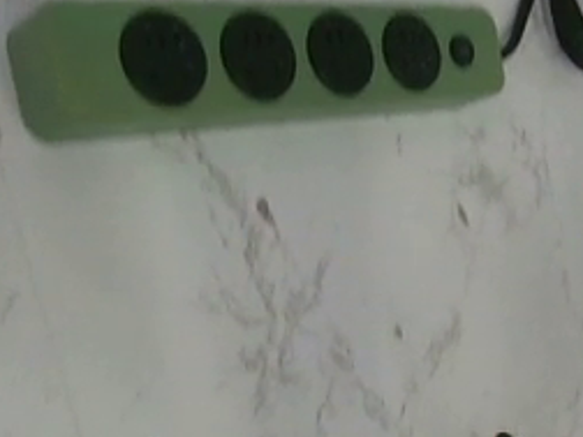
Estimate the green power strip seen at (102, 70)'s real width, not how big it looks in the image.
1.9 in

From where this photo was taken, how far away is the green power strip seen at (102, 70)?
13.0 in

